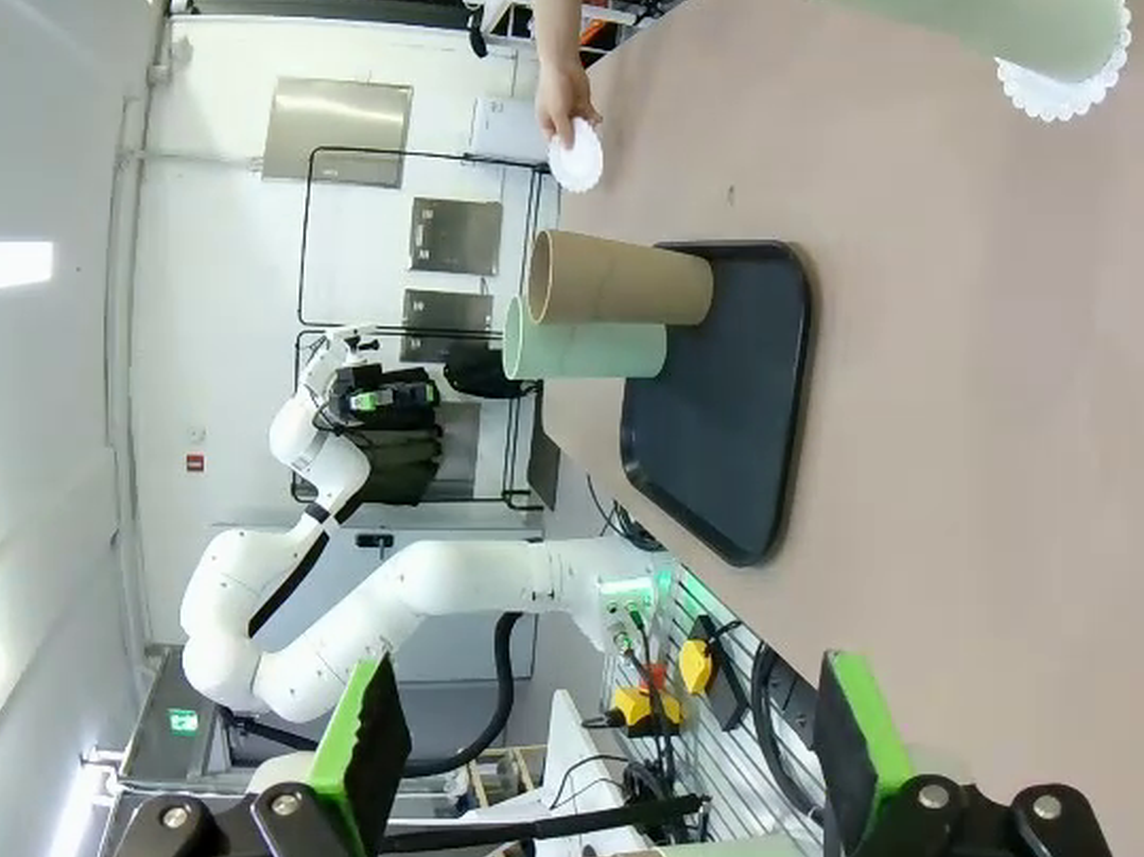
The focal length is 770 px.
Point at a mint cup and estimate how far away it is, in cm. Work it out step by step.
Position in the image: (593, 348)
Opposite edges: (504, 338), (665, 338)
Apparent span = 665 − 504 = 161 px
Physical span ≈ 16.5 cm
Depth = focal length × physical span ÷ apparent span = 770 × 16.5 ÷ 161 = 78.9 cm
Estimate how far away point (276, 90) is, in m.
3.754
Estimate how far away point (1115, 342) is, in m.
0.296
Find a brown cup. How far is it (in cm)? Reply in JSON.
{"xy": [582, 276], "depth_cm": 63.6}
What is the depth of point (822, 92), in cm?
51.8
